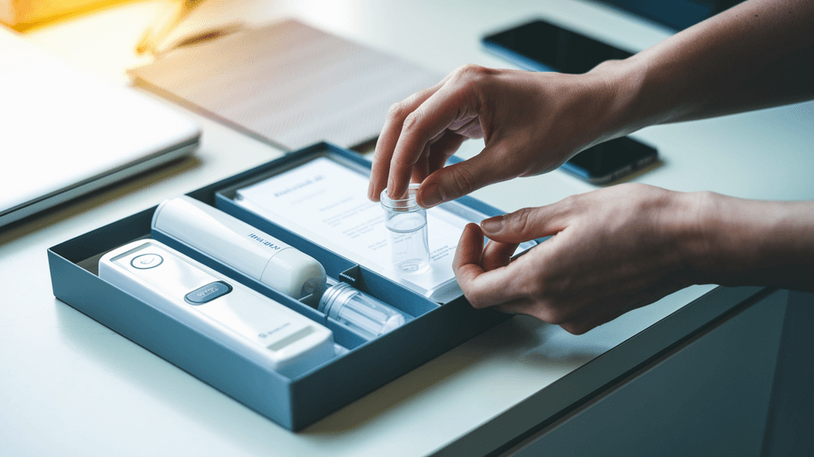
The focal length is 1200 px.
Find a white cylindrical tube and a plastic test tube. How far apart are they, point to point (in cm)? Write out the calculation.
White cylindrical tube: pixel (238, 245), depth ≈ 64.2 cm
Plastic test tube: pixel (359, 311), depth ≈ 61.1 cm
Difference in the image plane ≈ 7.4 cm
Depth difference = 64.2 - 61.1 = 3.1 cm
Total distance = √(difference in the image plane² + depth difference²) = √(7.4² + 3.1²) = 8.0 cm
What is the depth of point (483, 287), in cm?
59.9
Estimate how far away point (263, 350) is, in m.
0.57
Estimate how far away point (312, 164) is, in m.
0.75
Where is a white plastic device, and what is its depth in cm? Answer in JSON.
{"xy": [218, 307], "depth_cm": 59.5}
